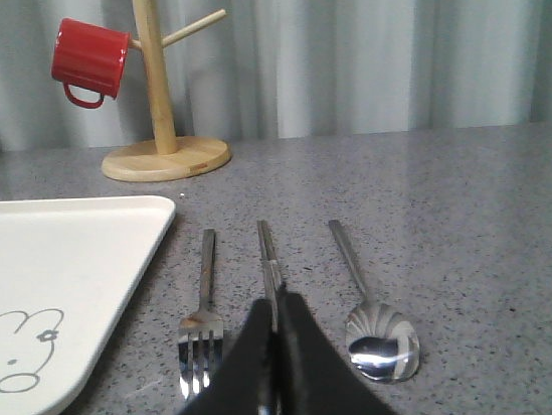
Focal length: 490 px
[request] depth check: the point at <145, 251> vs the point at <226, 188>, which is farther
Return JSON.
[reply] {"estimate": "point at <226, 188>"}
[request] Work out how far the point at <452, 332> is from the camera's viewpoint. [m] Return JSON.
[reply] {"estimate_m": 0.271}
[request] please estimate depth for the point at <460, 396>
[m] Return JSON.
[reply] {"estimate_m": 0.229}
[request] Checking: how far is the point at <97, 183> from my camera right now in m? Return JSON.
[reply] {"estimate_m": 0.527}
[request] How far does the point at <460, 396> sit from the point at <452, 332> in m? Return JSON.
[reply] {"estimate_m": 0.047}
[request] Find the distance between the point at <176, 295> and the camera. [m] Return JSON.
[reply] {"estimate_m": 0.318}
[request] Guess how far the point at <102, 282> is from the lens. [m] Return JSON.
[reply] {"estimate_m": 0.334}
